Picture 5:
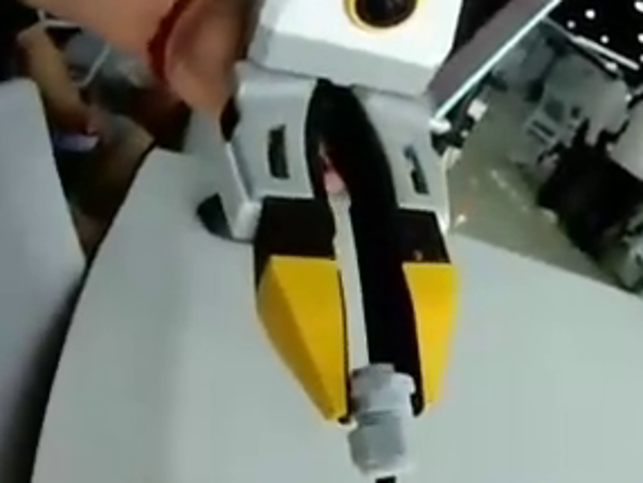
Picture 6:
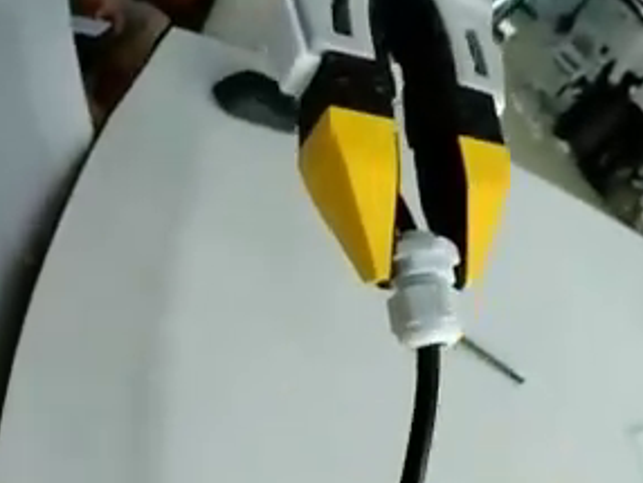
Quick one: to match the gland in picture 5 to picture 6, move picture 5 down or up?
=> up
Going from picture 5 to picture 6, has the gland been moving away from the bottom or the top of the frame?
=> the bottom
